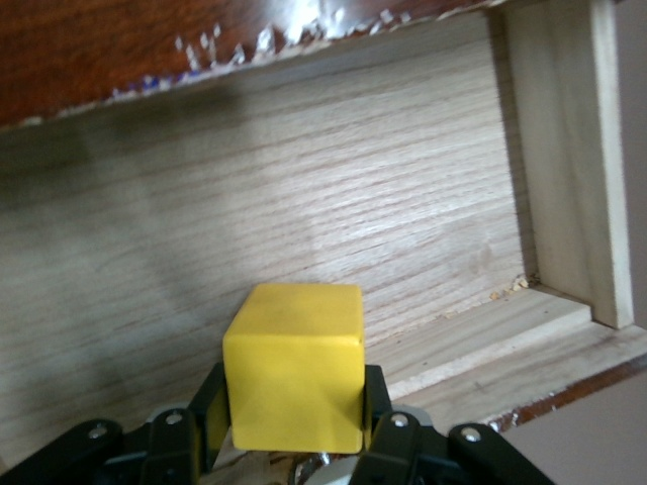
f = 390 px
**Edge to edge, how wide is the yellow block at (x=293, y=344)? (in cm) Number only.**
5

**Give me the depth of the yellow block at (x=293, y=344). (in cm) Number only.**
13

